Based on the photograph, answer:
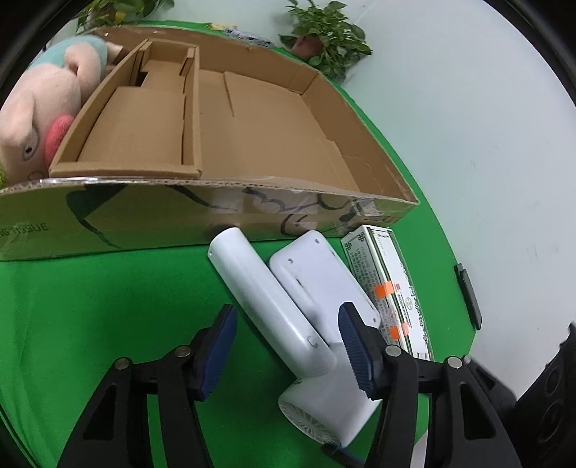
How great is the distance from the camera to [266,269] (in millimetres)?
146

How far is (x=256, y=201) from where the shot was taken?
0.427ft

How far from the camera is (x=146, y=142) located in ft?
0.372

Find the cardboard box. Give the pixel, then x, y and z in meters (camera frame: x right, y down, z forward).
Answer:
[251,201], at (-0.022, -0.029, 0.128)

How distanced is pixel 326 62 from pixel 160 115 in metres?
0.902

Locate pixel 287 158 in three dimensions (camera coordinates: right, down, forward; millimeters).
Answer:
(-1, -113, 258)

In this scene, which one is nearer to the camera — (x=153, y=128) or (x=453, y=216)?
(x=153, y=128)

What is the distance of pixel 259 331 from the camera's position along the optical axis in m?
0.155

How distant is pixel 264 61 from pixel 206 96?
6.62 inches

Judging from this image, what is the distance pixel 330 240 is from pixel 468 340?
450 mm

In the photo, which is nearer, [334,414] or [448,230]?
[334,414]

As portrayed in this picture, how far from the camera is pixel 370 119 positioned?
713mm

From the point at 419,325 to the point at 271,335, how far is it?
166mm

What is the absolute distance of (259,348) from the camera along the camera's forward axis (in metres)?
0.149

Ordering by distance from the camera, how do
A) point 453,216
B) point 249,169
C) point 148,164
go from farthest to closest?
point 453,216 > point 249,169 > point 148,164

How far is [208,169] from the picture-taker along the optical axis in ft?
0.620

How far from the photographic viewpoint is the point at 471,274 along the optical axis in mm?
478

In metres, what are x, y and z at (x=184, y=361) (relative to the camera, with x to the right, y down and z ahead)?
(-0.037, 0.040, 0.066)
